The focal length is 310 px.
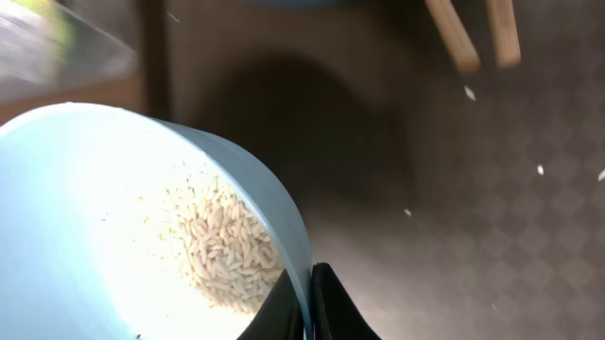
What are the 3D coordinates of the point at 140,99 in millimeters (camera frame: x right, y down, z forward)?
(-109, -47, 202)

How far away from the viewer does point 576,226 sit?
0.494 ft

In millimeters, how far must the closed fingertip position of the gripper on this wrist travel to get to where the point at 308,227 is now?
81

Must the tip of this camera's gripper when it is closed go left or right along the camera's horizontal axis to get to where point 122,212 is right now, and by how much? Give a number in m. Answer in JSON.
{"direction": "left", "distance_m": 0.077}

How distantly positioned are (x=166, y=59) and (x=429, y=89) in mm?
163

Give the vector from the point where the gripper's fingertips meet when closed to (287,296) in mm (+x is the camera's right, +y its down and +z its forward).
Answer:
(-3, -4, -23)

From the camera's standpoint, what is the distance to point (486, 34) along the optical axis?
0.529 feet

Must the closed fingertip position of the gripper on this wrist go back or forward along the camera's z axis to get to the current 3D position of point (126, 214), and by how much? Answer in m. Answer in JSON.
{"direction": "forward", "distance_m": 0.035}

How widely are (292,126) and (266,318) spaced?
0.431 ft

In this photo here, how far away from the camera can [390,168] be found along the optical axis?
0.17 m

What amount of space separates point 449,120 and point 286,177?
0.311 feet

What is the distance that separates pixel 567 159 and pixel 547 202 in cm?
2.4

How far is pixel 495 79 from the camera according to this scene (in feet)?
0.53

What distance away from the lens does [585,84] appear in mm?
152

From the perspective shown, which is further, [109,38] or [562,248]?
[109,38]

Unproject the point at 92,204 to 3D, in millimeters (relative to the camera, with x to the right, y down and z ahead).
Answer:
(-89, 14, 127)

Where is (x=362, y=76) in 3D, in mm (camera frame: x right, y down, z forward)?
(33, -54, 174)

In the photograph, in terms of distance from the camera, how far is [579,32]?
15.3 cm

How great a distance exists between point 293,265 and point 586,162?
163 mm

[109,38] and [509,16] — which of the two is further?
[109,38]

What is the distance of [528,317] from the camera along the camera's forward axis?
154mm

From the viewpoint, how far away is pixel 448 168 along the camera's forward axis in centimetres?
16.3

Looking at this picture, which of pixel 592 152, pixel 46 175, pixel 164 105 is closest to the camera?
pixel 46 175

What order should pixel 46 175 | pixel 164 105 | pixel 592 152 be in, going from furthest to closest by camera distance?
pixel 164 105 > pixel 592 152 > pixel 46 175

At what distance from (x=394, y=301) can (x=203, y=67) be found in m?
0.18

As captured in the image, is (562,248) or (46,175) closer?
(46,175)

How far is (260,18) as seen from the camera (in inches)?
7.34
